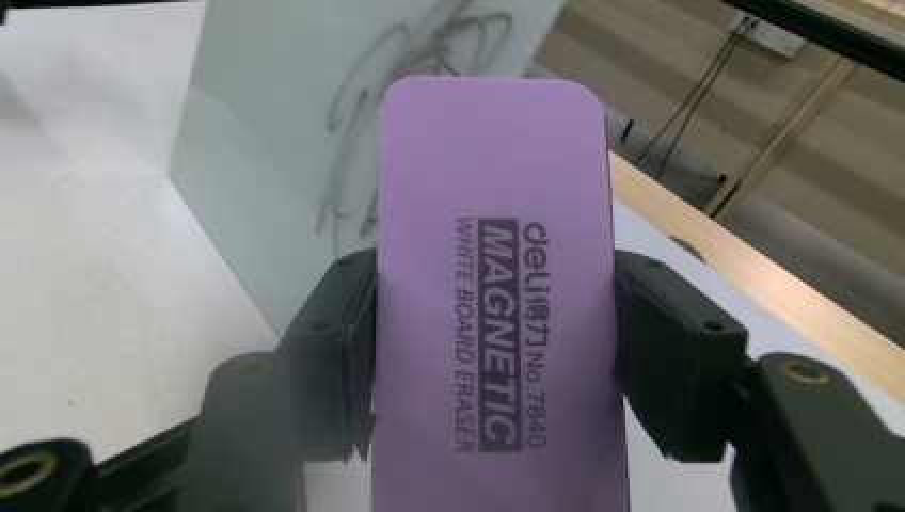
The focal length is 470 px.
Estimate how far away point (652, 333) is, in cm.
7.4
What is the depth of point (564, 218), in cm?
8.5
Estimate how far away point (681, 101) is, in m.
1.35
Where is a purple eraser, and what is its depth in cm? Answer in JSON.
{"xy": [500, 427], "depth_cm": 7.8}
